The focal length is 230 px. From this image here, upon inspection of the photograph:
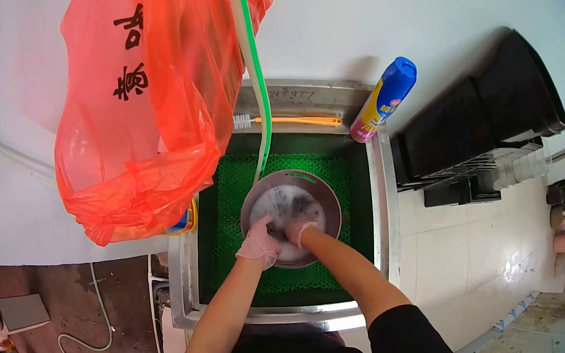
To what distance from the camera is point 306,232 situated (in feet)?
1.649

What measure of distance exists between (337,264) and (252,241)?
17.0cm

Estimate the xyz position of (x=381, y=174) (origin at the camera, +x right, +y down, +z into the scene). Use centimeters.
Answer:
(26.9, -0.5, 58.5)

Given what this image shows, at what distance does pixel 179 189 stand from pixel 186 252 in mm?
452

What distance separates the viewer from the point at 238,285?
0.369 m

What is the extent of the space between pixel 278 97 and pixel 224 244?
492 mm

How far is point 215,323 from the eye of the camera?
0.991 feet

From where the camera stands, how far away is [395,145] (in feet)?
2.703

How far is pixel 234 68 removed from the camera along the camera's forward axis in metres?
0.250

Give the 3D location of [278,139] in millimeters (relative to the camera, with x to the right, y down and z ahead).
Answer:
(-13, -114, 711)

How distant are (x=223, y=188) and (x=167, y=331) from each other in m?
1.036

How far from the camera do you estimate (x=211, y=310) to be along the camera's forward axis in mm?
322

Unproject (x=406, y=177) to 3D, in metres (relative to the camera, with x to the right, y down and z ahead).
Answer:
(0.474, 0.003, 0.788)

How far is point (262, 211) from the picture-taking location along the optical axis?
0.620 m

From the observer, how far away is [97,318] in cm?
99.2

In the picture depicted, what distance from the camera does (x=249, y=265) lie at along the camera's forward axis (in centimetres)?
40.4
